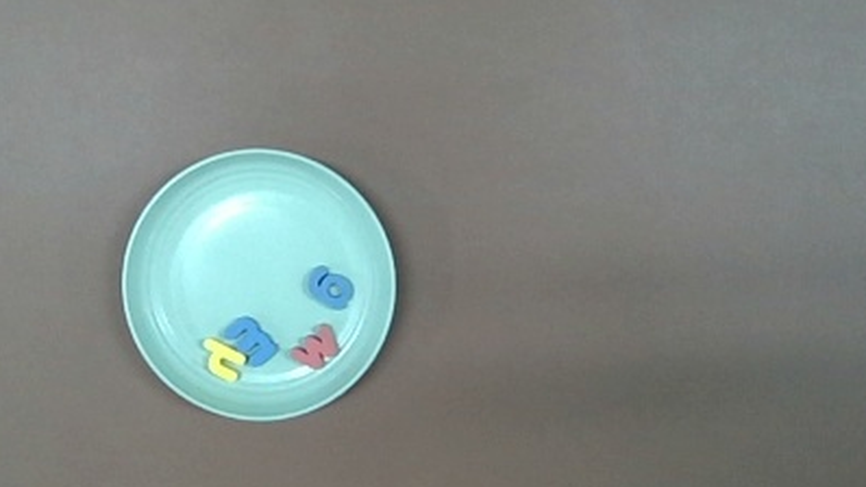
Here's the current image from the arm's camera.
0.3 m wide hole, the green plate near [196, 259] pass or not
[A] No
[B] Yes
[B]

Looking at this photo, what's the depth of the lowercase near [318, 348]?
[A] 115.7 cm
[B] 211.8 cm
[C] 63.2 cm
[C]

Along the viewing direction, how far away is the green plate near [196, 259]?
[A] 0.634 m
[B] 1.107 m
[A]

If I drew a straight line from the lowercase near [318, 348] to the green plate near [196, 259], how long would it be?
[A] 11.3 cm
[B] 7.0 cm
[A]

